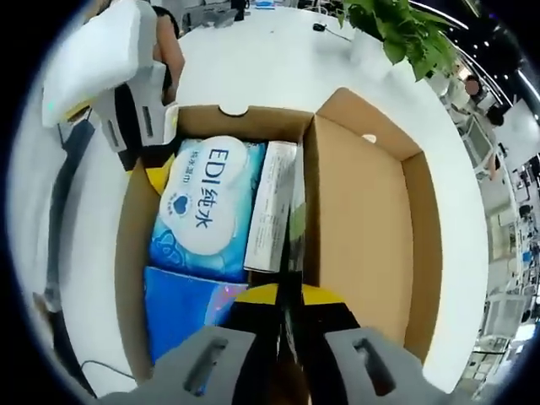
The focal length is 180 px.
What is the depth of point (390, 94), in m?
0.339
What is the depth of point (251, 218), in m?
0.149
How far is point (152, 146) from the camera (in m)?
0.117
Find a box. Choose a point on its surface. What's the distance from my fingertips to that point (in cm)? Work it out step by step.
Where the fingertips would meet: at (295, 278), depth ≈ 12.8 cm
Box: at (274, 191), depth ≈ 14.6 cm
Ahead = object depth − fingertip depth = 14.6 − 12.8 = 1.8 cm
Right of the fingertips ≈ -1.6 cm
Down from the fingertips ≈ -6.7 cm
Straight-line distance = √(ahead² + right² + down²) = √(1.8² + (-1.6)² + (-6.7)²) = 7.1 cm
